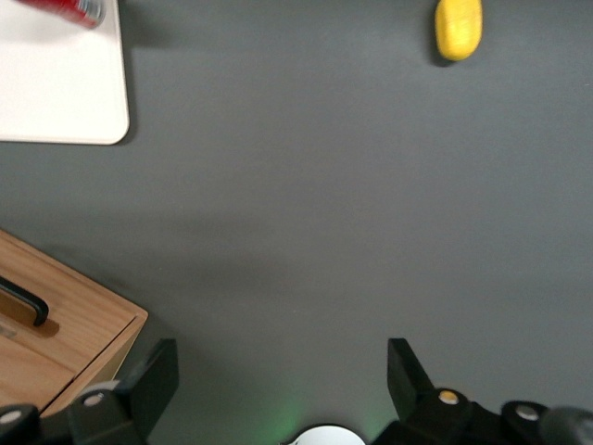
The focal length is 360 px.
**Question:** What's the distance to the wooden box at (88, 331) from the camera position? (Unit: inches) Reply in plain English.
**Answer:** Approximately 19.2 inches.

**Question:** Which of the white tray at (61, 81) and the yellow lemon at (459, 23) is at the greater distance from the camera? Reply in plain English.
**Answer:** The white tray is the farther one.

